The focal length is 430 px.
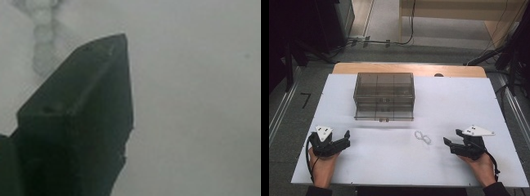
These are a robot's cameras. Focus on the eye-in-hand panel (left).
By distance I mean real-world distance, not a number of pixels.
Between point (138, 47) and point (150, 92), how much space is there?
20mm

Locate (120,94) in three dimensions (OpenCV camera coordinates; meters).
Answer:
(-0.002, -0.001, 0.097)

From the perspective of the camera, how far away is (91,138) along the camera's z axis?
0.080 m

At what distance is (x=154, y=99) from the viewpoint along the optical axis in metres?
0.147

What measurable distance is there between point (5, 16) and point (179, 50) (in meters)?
0.073

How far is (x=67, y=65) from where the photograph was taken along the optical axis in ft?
0.299

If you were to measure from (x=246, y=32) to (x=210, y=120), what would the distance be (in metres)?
0.037

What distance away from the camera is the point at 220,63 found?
14.6 cm

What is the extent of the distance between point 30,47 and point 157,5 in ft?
0.164

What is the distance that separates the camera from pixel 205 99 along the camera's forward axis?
142 mm

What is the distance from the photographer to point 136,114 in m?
0.146

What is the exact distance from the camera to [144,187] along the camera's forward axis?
13.4 cm

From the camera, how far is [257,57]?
0.470ft

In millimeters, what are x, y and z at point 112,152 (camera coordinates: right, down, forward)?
(-3, 11, 92)

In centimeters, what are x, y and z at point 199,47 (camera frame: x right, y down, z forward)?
(2.5, -1.8, 15.2)

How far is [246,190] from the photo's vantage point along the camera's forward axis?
0.124 meters

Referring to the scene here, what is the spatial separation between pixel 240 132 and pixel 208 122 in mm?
11
